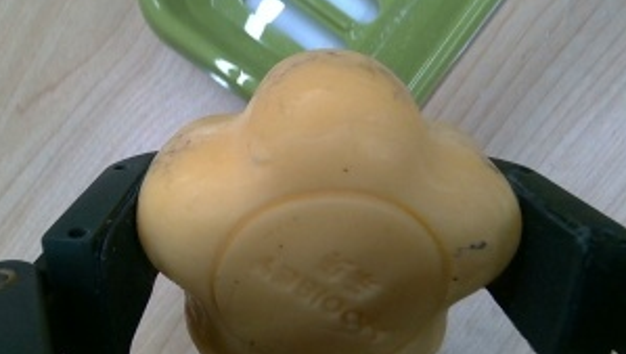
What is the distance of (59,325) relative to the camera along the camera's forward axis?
6.6cm

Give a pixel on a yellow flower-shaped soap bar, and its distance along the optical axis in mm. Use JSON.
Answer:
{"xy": [327, 218], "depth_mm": 61}

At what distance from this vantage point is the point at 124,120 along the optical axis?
167mm

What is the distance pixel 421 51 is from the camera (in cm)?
14.0

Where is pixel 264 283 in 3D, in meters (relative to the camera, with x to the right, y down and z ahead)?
(-0.007, 0.015, 0.064)

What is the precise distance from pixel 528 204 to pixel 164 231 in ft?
0.195

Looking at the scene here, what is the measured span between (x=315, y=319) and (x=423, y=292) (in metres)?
0.016

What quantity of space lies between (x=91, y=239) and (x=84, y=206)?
1.1 centimetres

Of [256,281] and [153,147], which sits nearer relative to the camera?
[256,281]

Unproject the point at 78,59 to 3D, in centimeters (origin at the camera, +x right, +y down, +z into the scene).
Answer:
(-8.9, -4.5, 16.4)

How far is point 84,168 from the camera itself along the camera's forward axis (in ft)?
0.552

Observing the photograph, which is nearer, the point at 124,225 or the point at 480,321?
the point at 124,225

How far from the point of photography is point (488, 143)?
172mm

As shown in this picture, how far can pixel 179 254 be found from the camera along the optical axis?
0.063 m

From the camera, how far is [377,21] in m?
0.156

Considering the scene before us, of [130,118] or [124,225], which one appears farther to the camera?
[130,118]

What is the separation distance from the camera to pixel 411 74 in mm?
136
